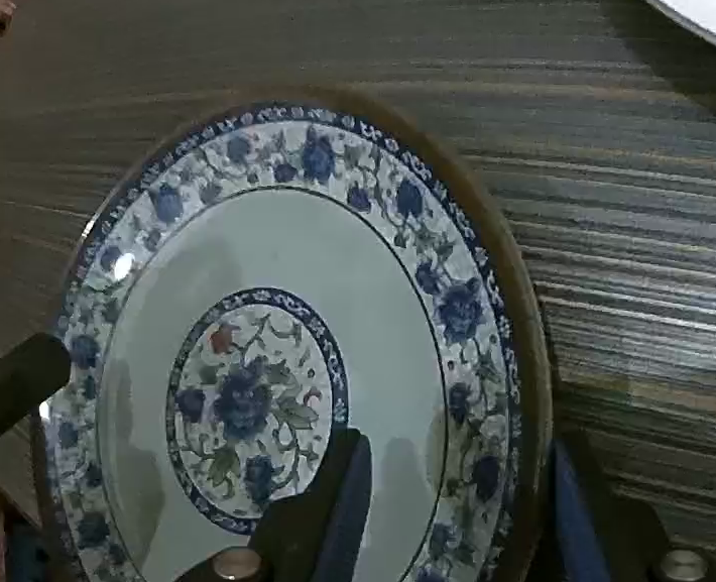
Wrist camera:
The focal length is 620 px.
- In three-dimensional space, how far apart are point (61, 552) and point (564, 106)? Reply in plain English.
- The segment joining point (61, 552) and point (564, 106) has a length of 216 mm.
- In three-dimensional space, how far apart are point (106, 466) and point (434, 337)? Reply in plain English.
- The segment joining point (106, 466) and point (434, 337) has a length of 132 mm.
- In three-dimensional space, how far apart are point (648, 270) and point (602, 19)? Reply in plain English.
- The segment joining point (648, 270) and point (602, 19) has a length of 75 mm.
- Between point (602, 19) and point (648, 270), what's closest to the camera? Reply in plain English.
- Between point (648, 270) and point (602, 19), the nearer to the camera turns out to be point (648, 270).
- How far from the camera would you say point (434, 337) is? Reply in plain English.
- The estimated depth of point (434, 337) from the camera is 138 mm.
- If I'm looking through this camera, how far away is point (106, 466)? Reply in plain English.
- The camera depth at point (106, 466) is 199 mm.
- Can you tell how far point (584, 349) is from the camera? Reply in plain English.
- The depth of point (584, 349) is 136 mm.
